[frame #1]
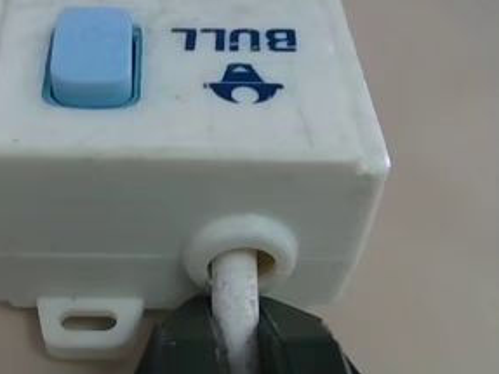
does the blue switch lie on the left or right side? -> left
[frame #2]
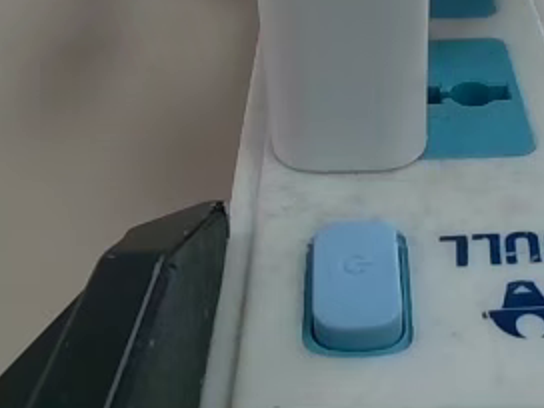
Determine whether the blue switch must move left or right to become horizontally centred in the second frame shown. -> left
